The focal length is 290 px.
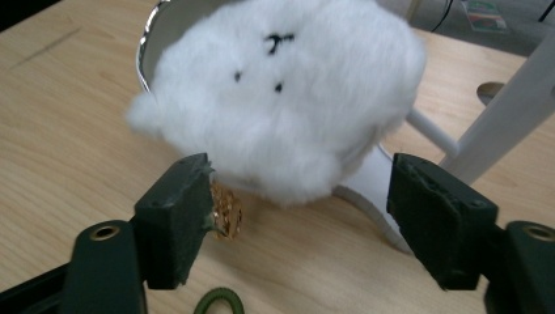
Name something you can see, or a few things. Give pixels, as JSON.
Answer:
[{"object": "white plush", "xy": [282, 98]}]

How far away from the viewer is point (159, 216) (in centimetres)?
6.6

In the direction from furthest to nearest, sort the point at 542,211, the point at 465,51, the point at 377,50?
1. the point at 465,51
2. the point at 542,211
3. the point at 377,50

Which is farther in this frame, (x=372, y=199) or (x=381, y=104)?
(x=372, y=199)

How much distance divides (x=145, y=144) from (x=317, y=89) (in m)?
0.188

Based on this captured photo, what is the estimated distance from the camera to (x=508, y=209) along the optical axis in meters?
0.216

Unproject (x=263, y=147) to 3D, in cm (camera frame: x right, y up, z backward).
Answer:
(-0.6, 0.4, -12.3)

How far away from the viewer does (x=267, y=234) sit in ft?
0.670

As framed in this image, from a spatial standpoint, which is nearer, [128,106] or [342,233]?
[342,233]

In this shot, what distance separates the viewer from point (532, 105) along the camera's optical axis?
11.2 centimetres

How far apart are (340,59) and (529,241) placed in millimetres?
83

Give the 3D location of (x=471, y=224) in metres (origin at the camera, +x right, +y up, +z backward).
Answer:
(0.046, -0.016, -0.067)

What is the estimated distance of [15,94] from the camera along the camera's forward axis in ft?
0.931

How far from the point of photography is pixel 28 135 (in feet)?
0.835

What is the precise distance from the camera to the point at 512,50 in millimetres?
1356

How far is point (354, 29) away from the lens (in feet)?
0.372

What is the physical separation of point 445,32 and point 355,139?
5.515ft

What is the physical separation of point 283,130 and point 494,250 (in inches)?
3.16
